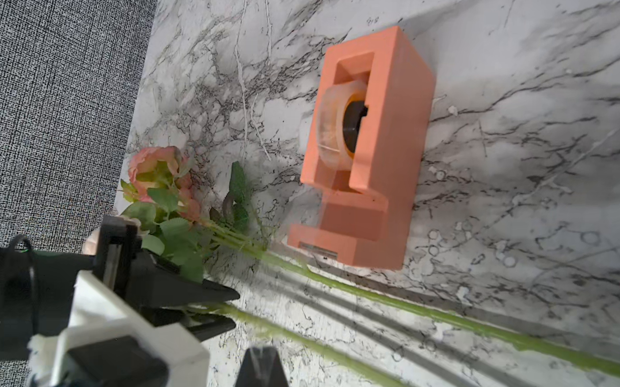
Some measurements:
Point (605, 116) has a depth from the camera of 15.5 cm.
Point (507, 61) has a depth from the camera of 18.3 cm.
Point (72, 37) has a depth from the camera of 54.9 cm.
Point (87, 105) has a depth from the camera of 57.3 cm.
